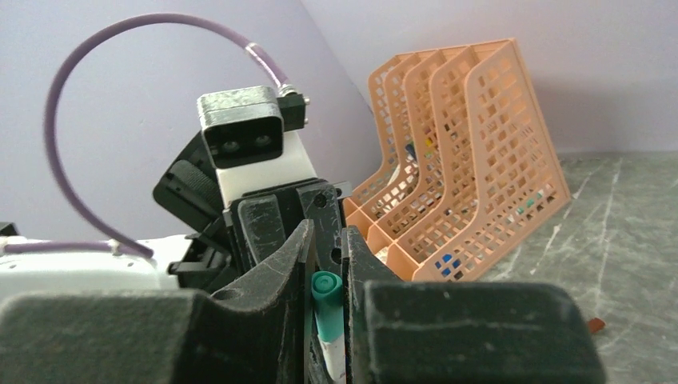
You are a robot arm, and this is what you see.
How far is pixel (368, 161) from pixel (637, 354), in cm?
71.1 cm.

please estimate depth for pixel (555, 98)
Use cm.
58.6 cm.

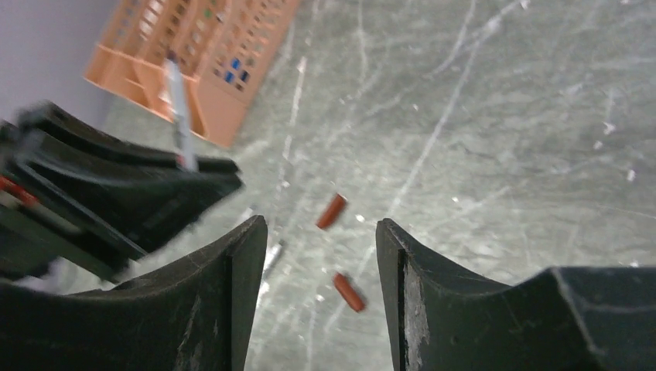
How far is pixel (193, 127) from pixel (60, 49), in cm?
39.9 cm.

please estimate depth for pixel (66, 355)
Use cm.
4.5 cm.

